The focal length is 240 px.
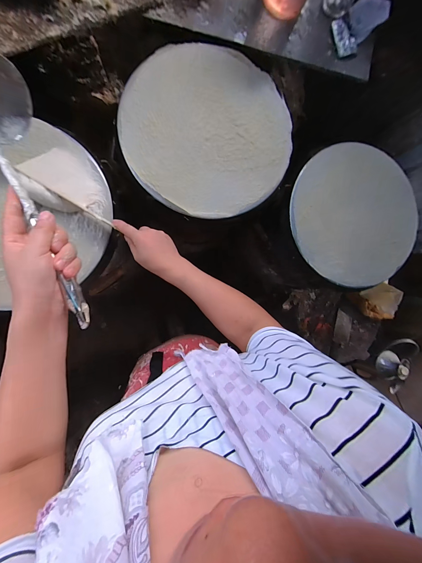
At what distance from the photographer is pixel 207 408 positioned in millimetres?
247

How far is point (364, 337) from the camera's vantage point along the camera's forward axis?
103.8 cm

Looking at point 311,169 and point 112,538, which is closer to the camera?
point 112,538

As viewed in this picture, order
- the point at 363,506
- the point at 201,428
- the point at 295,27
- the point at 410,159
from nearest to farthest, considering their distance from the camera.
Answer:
the point at 363,506 → the point at 201,428 → the point at 295,27 → the point at 410,159

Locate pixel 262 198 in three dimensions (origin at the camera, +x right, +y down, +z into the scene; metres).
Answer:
(0.114, -0.183, 0.521)

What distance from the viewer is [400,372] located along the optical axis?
3.723ft

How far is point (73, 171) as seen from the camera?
0.46 metres

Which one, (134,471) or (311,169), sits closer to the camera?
(134,471)

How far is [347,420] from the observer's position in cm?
18.3

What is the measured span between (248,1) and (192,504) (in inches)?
33.82

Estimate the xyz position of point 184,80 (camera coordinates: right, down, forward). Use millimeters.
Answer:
(-54, -412, 484)

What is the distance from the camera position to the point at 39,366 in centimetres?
27.0

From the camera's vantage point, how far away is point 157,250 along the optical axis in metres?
0.42

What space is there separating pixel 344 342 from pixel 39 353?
3.622 ft

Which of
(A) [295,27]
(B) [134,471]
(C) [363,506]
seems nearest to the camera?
(C) [363,506]

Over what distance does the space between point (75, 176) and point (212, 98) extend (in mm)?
321

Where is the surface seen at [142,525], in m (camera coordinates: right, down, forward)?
(-0.048, 0.170, 0.164)

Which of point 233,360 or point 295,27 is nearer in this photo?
point 233,360

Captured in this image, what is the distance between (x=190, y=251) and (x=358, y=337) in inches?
32.87

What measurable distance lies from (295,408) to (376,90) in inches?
34.60

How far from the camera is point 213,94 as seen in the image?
48.8 cm

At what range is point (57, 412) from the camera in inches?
11.44

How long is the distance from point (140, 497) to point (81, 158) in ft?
1.78
